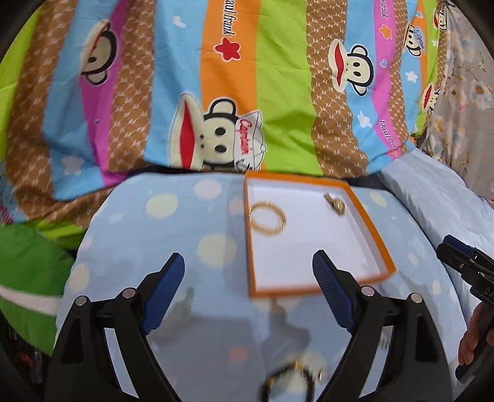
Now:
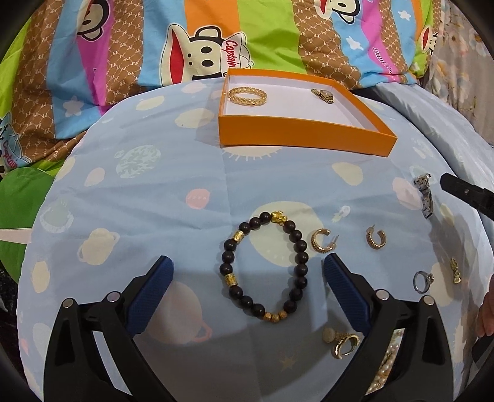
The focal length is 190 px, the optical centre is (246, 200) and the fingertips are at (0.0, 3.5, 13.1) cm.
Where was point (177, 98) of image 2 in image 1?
[192, 205]
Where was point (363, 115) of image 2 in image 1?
[372, 238]
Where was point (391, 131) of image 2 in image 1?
[393, 263]
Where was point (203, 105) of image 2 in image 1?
[224, 230]
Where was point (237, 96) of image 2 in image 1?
[257, 220]
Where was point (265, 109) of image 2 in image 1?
[285, 239]
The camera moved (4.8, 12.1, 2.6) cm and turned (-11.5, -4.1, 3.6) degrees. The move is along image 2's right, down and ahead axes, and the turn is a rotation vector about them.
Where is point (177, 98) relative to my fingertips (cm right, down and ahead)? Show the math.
In image 1: (192, 205)
Lens distortion: too large to triangulate
Estimated depth: about 26.0 cm
Right of the camera: about -11.2 cm
Down from the camera: about -16.6 cm
From the fingertips = (right, down, depth) - fingertips = (-11.2, -16.6, 26.0) - (0.0, 3.5, 13.1) = (-11.2, -20.1, 12.9) cm
Between the fingers? no
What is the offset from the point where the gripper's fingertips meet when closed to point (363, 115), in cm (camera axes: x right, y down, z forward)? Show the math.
In image 1: (372, 238)
Lens distortion: too large to triangulate
Estimated depth: about 22.6 cm
Right of the camera: about 17.6 cm
Down from the camera: about -12.9 cm
From the fingertips = (right, down, depth) - fingertips = (17.6, -12.9, 22.6) - (0.0, 3.5, 13.1) = (17.6, -16.4, 9.5) cm
Between the fingers? no
